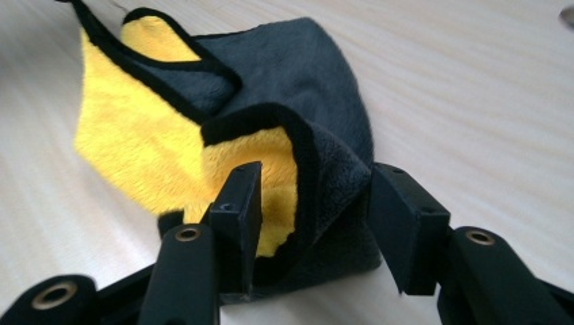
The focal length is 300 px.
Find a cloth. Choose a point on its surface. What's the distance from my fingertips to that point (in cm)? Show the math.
Where the fingertips would meet: pixel (309, 179), depth ≈ 11.2 cm
Cloth: pixel (202, 104), depth ≈ 20.2 cm
Forward = object depth − fingertip depth = 20.2 − 11.2 = 9.0 cm
Right of the fingertips ≈ -6.6 cm
Down from the fingertips ≈ -4.6 cm
Total distance = √(forward² + right² + down²) = √(9.0² + (-6.6)² + (-4.6)²) = 12.1 cm
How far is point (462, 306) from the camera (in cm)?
6.1
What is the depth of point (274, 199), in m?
0.111
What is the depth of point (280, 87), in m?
0.207
